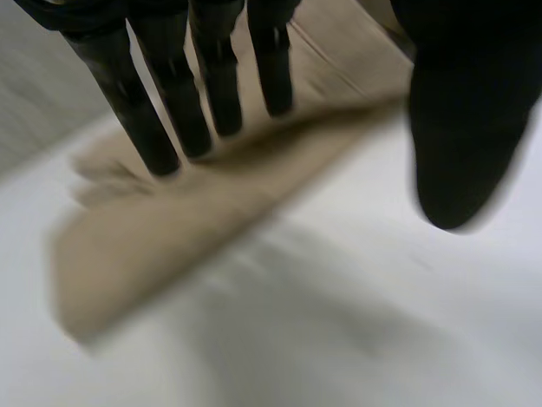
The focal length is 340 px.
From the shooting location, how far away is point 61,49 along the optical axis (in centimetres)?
61.2

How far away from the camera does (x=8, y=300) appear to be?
0.28 m

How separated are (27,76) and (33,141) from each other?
11.1cm

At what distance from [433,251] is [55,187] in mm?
459

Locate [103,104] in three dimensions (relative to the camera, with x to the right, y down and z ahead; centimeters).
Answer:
(-33.5, -19.8, 67.9)

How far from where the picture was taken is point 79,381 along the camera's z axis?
20.9 cm

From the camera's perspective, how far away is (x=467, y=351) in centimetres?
16.3

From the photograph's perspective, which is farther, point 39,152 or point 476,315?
point 39,152

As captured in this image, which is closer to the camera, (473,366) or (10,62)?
(473,366)

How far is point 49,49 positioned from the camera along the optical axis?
1.965ft

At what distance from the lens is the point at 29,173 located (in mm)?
553

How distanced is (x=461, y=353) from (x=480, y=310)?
28 millimetres

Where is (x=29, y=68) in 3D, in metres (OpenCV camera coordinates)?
(-0.416, -0.232, 0.586)

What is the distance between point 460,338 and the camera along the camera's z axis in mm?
168

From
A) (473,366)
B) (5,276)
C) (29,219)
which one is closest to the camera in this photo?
(473,366)

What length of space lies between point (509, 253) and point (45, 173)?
58.6 cm

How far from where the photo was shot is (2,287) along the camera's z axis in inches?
11.79
